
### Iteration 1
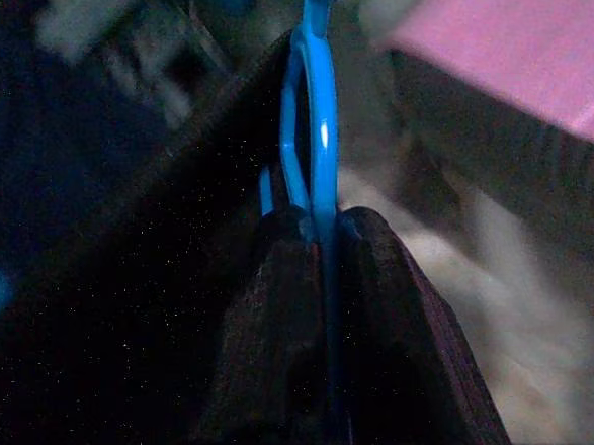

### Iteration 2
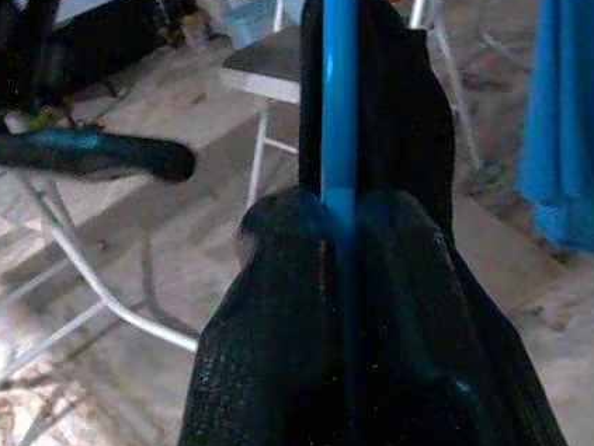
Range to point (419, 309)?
approx. 0.064 m
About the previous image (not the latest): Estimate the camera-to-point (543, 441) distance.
approx. 0.583 m
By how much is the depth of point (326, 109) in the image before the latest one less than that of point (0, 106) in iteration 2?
0.112 m
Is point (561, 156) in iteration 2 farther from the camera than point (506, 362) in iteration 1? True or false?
true
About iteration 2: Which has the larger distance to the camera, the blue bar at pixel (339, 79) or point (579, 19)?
point (579, 19)
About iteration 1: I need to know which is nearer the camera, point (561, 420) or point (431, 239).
point (561, 420)
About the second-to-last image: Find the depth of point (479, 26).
approx. 0.411 m
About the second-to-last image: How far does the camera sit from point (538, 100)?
approx. 0.367 m
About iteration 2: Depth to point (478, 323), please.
approx. 0.067 m
